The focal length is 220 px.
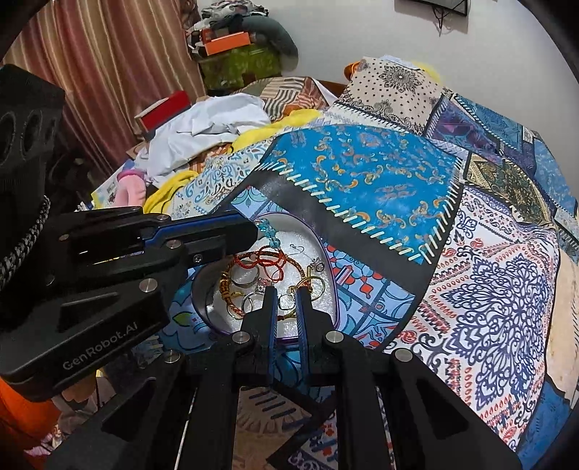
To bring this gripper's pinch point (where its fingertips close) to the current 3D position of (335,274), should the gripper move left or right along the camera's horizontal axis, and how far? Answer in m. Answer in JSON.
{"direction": "right", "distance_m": 0.042}

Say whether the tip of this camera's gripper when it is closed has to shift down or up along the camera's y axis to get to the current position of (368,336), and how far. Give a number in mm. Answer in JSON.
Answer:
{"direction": "down", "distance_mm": 32}

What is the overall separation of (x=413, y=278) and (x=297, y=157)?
0.563ft

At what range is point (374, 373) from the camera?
0.205 feet

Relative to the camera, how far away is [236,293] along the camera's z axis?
0.150 m

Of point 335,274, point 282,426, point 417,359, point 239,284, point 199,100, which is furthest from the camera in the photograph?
point 199,100

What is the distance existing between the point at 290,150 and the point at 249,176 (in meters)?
0.058

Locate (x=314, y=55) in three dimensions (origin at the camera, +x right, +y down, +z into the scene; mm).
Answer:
(225, -1286, 1155)

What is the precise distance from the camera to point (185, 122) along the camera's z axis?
64.6 centimetres

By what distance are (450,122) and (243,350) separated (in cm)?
60.9

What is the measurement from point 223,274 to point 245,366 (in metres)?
0.096

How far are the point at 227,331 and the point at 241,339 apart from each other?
60 mm

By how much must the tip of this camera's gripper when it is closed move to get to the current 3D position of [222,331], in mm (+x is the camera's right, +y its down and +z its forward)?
(-39, 22, 0)

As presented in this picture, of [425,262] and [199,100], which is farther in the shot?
[199,100]

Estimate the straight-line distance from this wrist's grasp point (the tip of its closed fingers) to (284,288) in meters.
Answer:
0.022

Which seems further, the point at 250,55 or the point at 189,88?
the point at 189,88

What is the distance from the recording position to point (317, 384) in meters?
0.067

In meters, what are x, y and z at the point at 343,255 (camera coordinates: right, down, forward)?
(0.052, 0.014, 0.187)

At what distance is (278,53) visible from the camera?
1.221 meters

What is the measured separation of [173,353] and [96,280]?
0.040m

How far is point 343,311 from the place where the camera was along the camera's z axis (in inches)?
6.22

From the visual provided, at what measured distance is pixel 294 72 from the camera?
1365 mm

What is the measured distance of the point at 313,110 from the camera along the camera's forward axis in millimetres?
471

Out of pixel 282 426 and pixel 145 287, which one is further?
pixel 282 426

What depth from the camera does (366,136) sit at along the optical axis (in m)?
0.257

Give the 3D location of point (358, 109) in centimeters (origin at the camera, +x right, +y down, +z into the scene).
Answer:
(17.8, -30.3, 43.4)

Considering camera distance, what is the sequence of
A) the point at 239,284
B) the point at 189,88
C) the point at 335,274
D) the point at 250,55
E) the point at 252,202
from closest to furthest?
the point at 239,284 → the point at 335,274 → the point at 252,202 → the point at 250,55 → the point at 189,88
